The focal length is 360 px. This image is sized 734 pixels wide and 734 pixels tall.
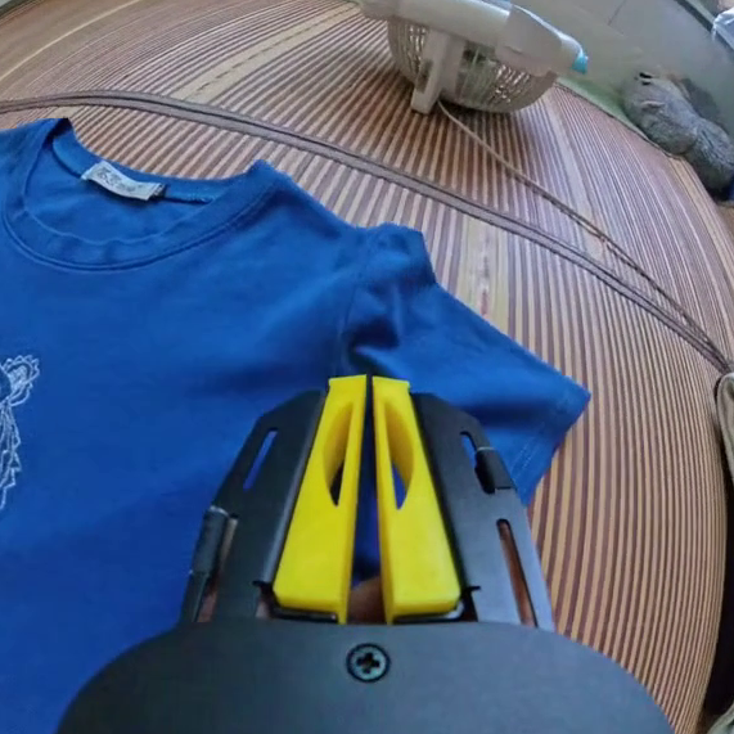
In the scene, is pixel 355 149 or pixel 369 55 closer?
pixel 355 149

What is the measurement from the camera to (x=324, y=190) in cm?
35.8

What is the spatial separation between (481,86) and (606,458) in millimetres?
623

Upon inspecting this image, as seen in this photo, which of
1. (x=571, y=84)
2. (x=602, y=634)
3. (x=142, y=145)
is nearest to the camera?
(x=602, y=634)

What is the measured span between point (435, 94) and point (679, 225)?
66.2 centimetres

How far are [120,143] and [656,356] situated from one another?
73.0 centimetres

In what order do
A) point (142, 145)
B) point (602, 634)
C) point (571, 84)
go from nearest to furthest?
point (602, 634)
point (142, 145)
point (571, 84)

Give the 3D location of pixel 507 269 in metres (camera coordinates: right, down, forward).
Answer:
(0.154, -0.109, 0.375)

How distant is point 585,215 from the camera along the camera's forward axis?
48.9 centimetres

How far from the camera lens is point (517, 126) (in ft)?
1.930

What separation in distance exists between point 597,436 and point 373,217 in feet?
1.038

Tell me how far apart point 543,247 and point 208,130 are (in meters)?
0.440

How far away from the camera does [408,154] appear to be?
1.428 feet

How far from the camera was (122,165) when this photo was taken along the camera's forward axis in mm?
295

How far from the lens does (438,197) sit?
0.403 m

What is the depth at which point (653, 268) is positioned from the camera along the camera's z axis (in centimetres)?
49.3

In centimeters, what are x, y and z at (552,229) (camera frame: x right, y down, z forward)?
(25.2, -19.0, 43.9)

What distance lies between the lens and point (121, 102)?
14.07 inches

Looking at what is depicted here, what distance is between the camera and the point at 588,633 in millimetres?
228

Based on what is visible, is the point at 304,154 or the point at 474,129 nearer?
the point at 304,154

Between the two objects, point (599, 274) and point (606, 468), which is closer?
point (606, 468)

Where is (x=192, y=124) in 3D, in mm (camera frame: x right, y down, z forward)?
(-218, -303, 364)

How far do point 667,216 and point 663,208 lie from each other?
31 mm
